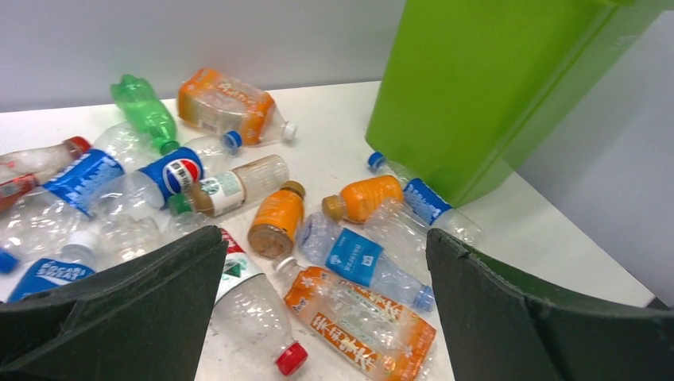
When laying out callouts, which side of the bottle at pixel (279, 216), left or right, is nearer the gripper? right
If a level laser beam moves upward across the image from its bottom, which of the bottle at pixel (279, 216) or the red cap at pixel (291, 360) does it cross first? the red cap
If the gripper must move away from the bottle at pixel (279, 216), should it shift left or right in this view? right
